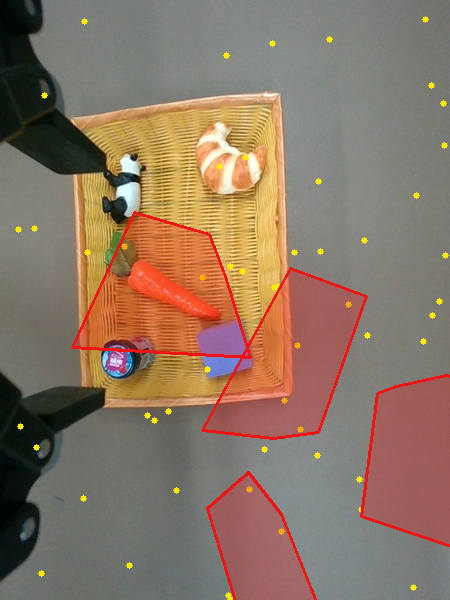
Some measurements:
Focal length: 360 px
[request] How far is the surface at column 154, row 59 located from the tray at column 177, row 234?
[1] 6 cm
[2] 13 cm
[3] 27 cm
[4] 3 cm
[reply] 3
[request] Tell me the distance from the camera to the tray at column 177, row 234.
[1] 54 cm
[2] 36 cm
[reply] 1
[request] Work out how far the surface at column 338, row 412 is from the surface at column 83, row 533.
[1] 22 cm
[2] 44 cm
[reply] 2
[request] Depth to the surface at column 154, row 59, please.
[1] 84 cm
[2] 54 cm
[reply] 2
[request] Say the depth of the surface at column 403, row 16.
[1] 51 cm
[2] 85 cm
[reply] 1
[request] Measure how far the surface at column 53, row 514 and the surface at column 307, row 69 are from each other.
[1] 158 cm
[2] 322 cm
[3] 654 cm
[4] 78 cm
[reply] 4
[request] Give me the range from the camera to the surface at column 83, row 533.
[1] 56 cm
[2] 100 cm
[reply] 1
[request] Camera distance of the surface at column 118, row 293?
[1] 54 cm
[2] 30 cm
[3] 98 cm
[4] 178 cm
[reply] 1
